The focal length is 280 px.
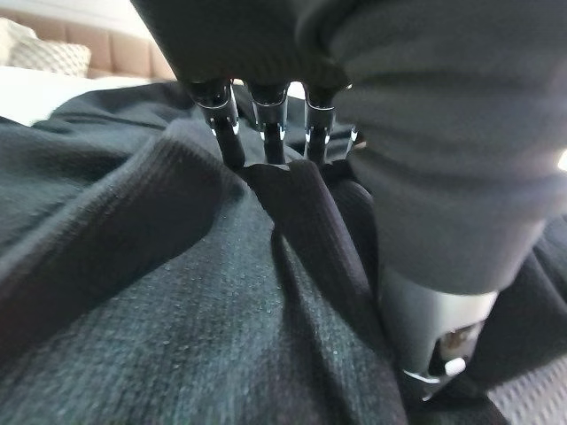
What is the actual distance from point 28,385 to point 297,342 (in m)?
0.059

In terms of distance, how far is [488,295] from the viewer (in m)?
0.062

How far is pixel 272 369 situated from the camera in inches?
2.63

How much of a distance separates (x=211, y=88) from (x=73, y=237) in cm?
6.1

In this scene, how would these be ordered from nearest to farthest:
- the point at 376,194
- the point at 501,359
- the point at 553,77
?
the point at 553,77
the point at 376,194
the point at 501,359

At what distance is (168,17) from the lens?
6.4 cm

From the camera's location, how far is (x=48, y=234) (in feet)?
0.240

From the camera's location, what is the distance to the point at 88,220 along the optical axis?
0.253ft

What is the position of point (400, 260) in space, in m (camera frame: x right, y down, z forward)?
(0.026, 0.008, 0.066)

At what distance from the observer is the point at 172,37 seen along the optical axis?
7.0 centimetres

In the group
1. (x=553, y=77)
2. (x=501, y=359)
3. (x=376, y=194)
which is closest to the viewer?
(x=553, y=77)

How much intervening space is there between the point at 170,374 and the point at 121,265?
3.4cm

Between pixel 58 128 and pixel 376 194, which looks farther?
pixel 58 128

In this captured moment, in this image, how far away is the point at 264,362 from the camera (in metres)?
0.068

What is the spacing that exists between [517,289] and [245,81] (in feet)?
0.379

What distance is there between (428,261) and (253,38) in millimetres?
66

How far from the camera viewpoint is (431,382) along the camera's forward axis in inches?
2.90

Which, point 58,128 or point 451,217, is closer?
point 451,217

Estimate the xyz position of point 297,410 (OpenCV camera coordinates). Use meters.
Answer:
(0.001, 0.041, 0.062)

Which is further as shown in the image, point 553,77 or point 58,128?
point 58,128

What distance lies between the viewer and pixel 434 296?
0.211ft

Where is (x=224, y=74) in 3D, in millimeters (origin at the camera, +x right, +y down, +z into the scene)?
(-20, -46, 83)
